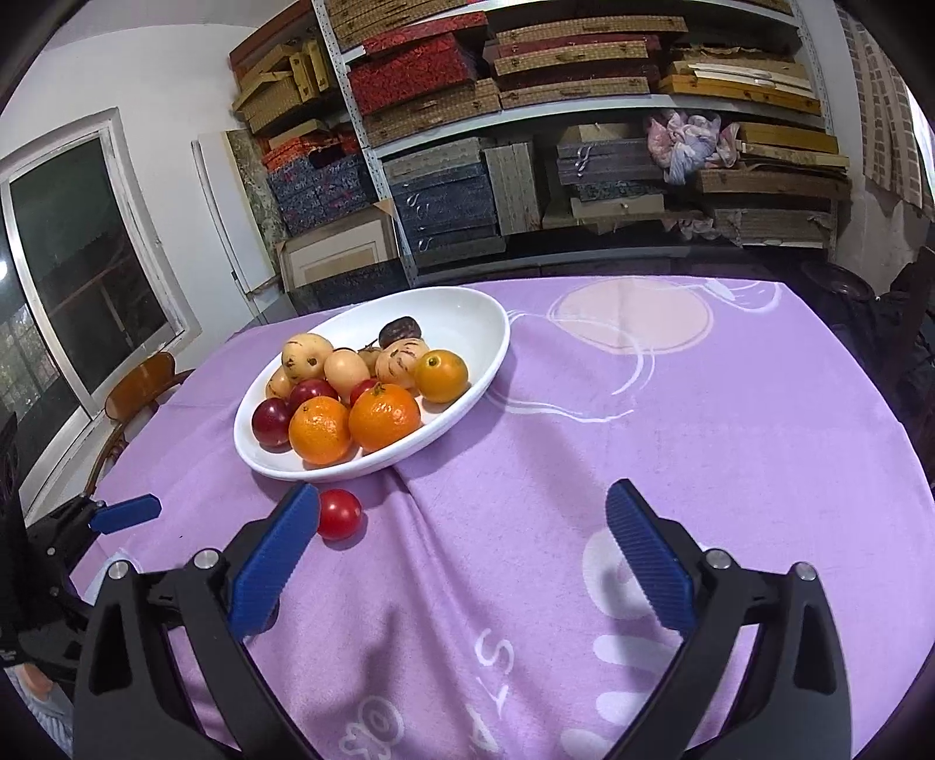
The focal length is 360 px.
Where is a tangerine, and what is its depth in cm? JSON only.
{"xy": [384, 415], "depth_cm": 21.3}
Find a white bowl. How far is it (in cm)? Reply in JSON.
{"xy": [462, 320], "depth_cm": 33.7}
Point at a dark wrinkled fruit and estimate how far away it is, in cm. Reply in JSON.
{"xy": [401, 328], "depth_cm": 33.0}
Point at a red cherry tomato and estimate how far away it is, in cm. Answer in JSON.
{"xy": [342, 515], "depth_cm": 18.6}
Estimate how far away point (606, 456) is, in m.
0.190
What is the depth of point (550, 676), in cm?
10.9
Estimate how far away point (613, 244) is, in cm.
119.3
